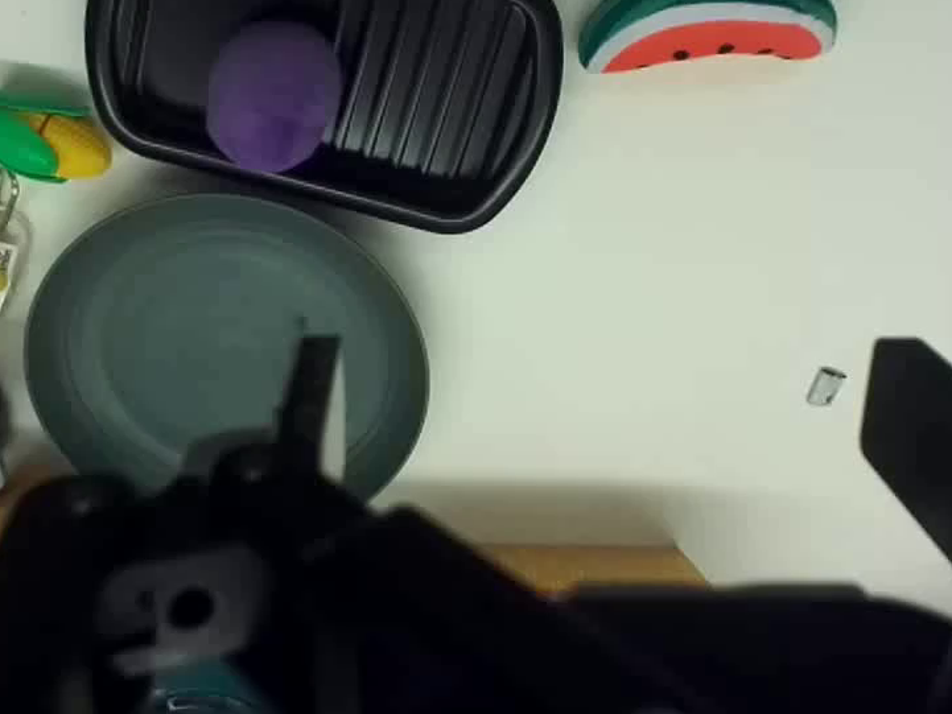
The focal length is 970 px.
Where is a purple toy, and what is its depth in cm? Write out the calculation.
Position in the image: (277, 73)
Edge pixels: (268, 172), (280, 21)
Span in pixels = √((280 - 268)² + (172 - 21)²) = 151 px
True span ≈ 8.0 cm
Distance from the camera = focal length · true span / span in pixels = 970 · 8.0 / 151 = 51.4 cm
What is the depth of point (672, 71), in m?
0.546
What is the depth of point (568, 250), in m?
0.595
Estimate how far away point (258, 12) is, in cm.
53.5
